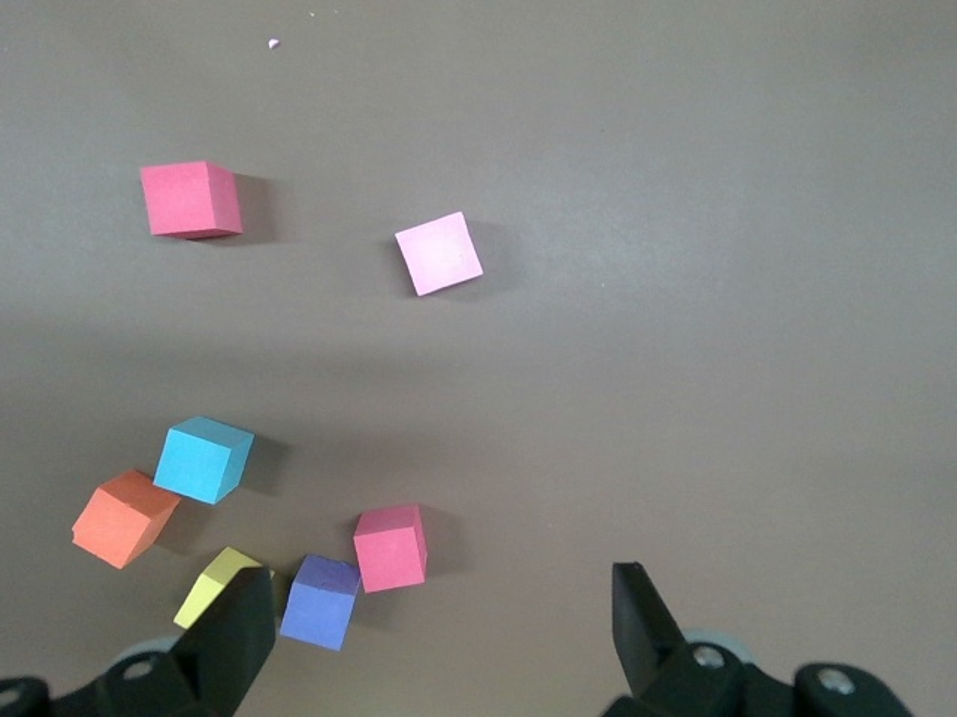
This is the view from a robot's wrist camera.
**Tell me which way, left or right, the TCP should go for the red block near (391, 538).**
left

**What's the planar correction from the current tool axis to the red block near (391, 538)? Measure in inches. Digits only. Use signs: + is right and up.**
(-2.9, -6.1)

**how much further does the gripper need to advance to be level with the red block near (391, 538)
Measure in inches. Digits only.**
14.7

